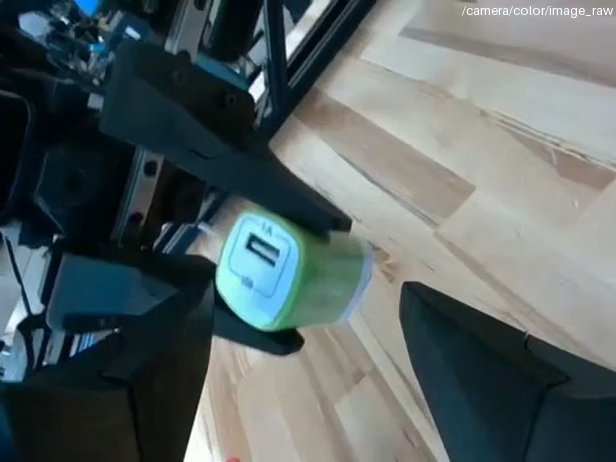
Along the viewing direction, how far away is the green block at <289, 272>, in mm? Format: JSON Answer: {"answer_mm": 103}
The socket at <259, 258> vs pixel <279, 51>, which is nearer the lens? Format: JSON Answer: {"answer": "socket at <259, 258>"}
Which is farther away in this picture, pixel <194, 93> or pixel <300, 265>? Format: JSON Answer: {"answer": "pixel <194, 93>"}
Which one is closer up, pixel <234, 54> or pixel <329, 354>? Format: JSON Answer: {"answer": "pixel <234, 54>"}
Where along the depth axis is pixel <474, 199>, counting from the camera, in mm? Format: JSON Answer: {"answer_mm": 290}
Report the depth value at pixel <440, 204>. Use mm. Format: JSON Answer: {"answer_mm": 307}
